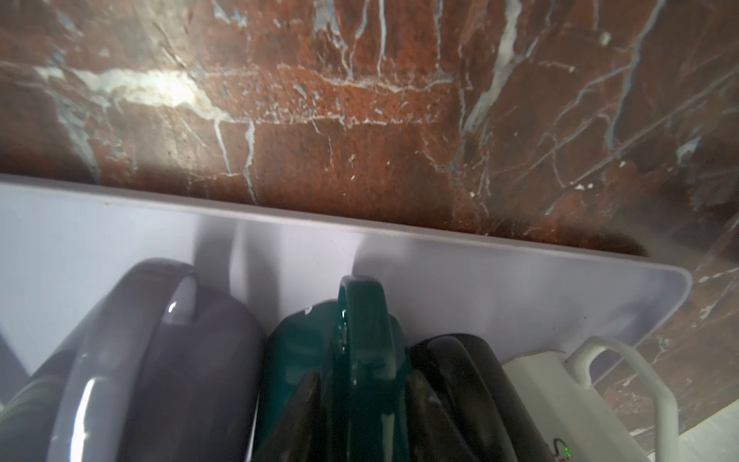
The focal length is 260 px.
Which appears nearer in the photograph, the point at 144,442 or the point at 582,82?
the point at 144,442

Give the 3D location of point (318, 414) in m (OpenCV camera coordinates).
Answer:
(-0.013, 0.055, 0.084)

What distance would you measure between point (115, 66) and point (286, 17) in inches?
2.20

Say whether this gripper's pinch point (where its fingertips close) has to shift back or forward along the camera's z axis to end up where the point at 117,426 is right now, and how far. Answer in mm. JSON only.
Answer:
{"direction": "back", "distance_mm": 28}

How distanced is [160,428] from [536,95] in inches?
6.82

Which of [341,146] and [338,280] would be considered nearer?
[341,146]

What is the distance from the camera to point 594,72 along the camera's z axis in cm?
10.2

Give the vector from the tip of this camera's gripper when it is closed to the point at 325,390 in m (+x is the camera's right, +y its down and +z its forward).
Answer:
(-0.012, 0.003, 0.000)

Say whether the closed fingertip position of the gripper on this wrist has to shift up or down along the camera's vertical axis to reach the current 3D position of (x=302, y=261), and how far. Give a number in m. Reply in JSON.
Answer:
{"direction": "up", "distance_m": 0.038}

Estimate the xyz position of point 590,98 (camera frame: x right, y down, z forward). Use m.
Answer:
(0.095, -0.052, 0.107)

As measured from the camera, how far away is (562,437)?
0.493 ft

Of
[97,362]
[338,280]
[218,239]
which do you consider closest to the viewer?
[97,362]

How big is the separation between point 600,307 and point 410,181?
0.549 ft

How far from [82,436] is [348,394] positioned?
0.066 meters

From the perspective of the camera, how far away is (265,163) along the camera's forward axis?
10.3 centimetres

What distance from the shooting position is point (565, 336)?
0.187m

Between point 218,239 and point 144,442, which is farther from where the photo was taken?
point 218,239

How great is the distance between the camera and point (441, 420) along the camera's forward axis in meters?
0.068

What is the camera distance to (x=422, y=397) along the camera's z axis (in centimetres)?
7.6

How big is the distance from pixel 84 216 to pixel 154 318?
0.062 meters

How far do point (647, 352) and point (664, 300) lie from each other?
0.096m

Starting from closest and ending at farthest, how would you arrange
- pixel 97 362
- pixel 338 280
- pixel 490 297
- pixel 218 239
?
1. pixel 97 362
2. pixel 218 239
3. pixel 338 280
4. pixel 490 297

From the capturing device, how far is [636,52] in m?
0.100

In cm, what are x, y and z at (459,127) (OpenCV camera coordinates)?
(4.1, -4.0, 10.6)

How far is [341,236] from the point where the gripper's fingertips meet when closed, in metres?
0.056

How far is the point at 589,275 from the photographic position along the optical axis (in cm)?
15.7

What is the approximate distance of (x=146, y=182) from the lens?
0.101 m
